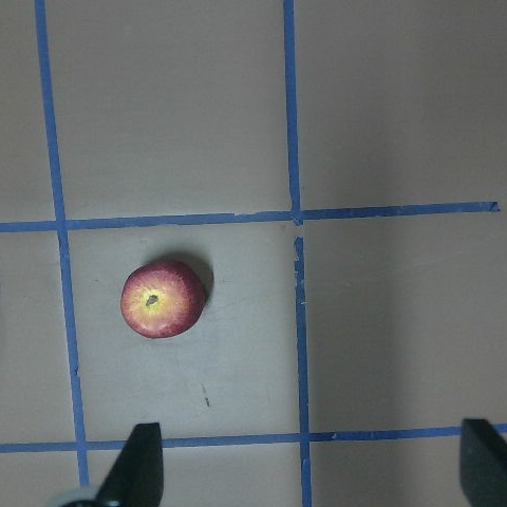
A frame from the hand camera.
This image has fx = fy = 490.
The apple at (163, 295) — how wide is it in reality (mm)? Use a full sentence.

Width-wise, the apple at (163, 295) comes in at 79 mm.

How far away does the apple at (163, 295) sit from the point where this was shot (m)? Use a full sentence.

The apple at (163, 295) lies at roughly 0.450 m from the camera.

